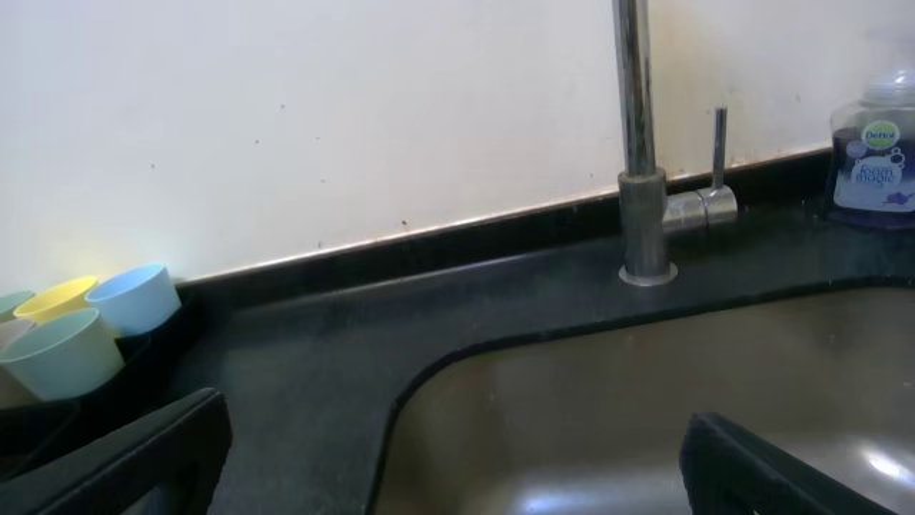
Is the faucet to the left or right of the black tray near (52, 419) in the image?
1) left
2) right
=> 2) right
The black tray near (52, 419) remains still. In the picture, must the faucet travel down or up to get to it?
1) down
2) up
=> 1) down
